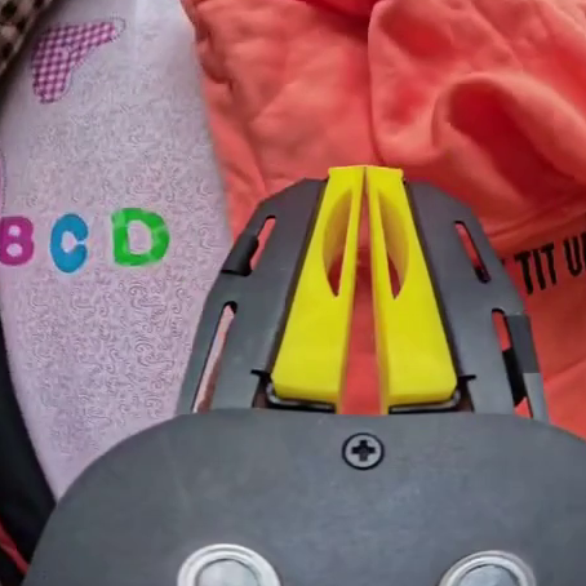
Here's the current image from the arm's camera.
farther one between the bed @ 116,320 and the point at 211,34: the bed @ 116,320
the point at 429,94 camera depth: 0.213 metres
straight-line distance the point at 103,109 to the bed @ 116,320: 0.161 metres
the point at 136,353 camera distance: 0.249 metres
real distance the point at 136,353 to the point at 429,94: 0.274 metres
the point at 282,138 depth: 0.220 metres
distance between the point at 294,107 and the point at 469,21: 0.155 metres
